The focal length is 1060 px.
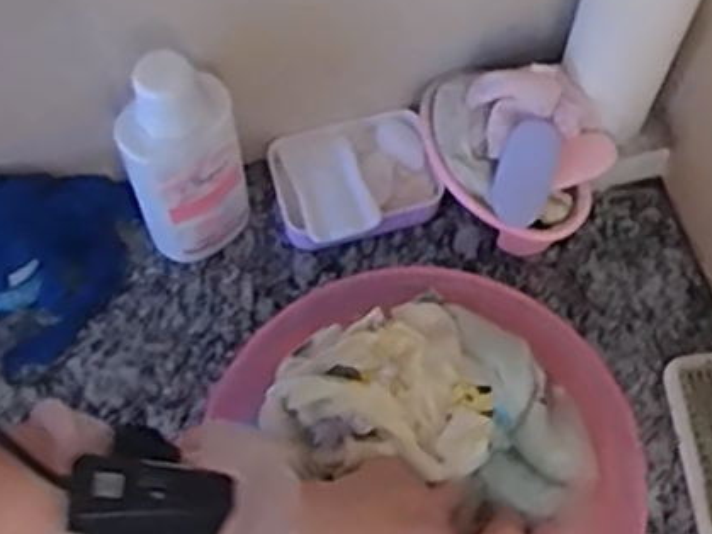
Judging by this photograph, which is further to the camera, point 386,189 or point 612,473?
point 386,189

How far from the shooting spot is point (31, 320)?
816mm

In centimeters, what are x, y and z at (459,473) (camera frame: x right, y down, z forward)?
(6.5, 13.0, 67.3)

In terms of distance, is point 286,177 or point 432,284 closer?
point 432,284

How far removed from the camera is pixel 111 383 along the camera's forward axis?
796 millimetres

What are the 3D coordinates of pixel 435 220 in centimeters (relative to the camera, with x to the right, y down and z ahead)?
(6.4, -3.8, 85.1)

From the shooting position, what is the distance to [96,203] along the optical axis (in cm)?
80.5

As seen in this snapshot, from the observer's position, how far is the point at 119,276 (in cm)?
82.2

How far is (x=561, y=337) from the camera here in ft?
2.373

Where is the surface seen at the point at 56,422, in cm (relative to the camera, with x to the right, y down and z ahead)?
(-14.1, 7.3, 51.1)

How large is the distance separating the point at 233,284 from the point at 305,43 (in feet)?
0.640

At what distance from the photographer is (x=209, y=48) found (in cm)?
73.6

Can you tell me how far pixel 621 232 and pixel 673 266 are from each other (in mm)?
49

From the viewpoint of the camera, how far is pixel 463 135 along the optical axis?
0.787m

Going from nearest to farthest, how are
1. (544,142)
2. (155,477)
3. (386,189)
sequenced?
(155,477) < (544,142) < (386,189)

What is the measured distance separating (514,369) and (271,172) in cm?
26.7

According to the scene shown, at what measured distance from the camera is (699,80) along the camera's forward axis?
76.6cm

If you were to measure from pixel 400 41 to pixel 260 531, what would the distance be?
403mm

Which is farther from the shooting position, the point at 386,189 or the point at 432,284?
the point at 386,189

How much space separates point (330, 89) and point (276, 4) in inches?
3.83

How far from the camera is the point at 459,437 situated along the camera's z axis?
66.9cm

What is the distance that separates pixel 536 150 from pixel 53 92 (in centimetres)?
34.0

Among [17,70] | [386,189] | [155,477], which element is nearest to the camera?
[155,477]
